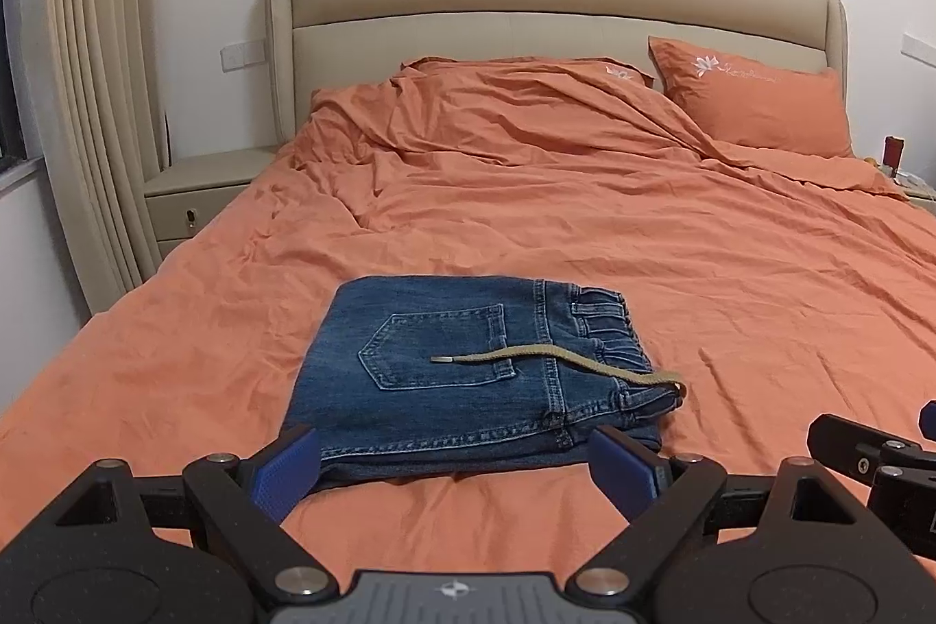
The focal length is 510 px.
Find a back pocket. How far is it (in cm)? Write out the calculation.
Position in the image: (400, 351)
Edge pixels: (359, 357), (506, 342)
Size in the image = sqrt((506 - 359)^2 + (357 - 342)^2) = 148 px
Physical size ≈ 14.0 cm
Depth = focal length * physical size / size in the image = 510 * 14.0 / 148 = 48.2 cm
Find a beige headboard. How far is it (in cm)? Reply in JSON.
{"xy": [350, 14], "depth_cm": 134.7}
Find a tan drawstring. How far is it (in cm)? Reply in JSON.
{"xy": [555, 351], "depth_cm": 43.3}
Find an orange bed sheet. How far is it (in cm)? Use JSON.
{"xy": [784, 280], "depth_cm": 62.3}
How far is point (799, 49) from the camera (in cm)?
127.6
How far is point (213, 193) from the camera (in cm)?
138.1
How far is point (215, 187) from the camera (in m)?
1.374
